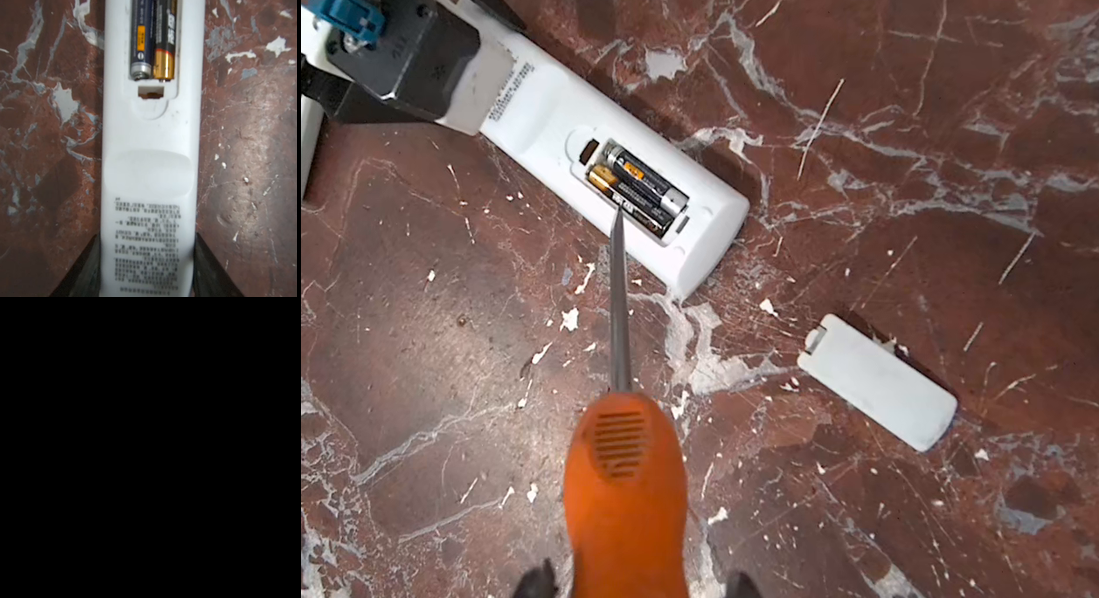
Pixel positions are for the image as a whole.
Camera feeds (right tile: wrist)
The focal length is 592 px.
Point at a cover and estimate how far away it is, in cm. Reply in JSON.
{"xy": [879, 380], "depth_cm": 24.1}
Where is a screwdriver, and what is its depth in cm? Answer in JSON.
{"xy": [626, 485], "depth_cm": 9.9}
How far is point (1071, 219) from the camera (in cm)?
23.0
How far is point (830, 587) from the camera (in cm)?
24.8
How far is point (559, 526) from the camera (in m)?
0.285
